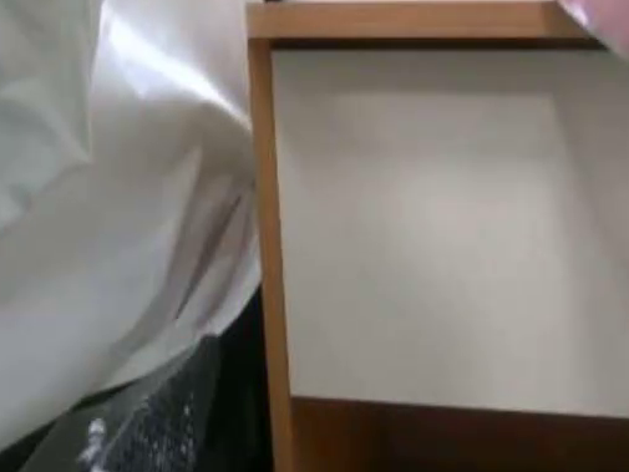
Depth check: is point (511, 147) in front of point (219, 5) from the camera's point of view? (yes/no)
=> yes
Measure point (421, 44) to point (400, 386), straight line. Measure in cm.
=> 14.2
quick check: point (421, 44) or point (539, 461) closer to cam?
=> point (421, 44)
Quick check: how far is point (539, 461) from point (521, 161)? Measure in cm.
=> 43.6
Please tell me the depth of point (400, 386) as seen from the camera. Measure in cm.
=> 34.2
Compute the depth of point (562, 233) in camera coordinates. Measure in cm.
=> 30.0
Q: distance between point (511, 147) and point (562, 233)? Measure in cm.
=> 4.3
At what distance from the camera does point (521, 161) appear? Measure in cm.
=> 29.9
